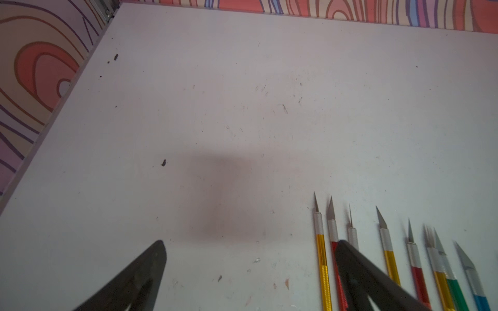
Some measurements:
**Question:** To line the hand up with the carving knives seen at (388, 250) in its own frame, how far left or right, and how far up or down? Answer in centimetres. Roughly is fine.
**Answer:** 14cm to the right, then 8cm down.

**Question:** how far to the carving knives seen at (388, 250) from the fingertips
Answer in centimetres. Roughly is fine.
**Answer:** About 17cm.

